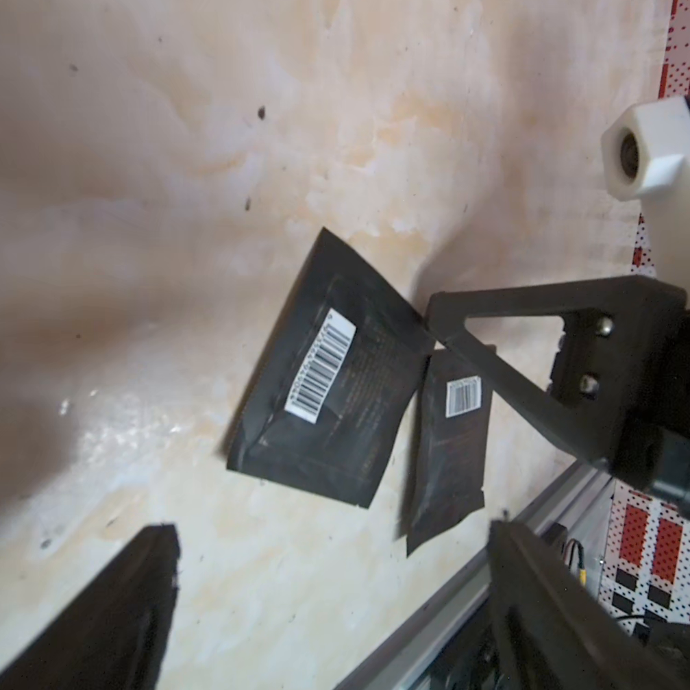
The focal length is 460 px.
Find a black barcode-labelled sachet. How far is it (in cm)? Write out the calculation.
Location: (326, 355)
Endpoints: (298, 416), (343, 317)
Apparent size = √((343 - 298)² + (416 - 317)²) = 109 px
True size ≈ 3.6 cm
Depth = focal length · true size / apparent size = 460 · 3.6 / 109 = 15.2 cm
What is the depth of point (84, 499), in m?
0.113
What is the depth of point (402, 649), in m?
0.241
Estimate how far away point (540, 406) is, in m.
0.173
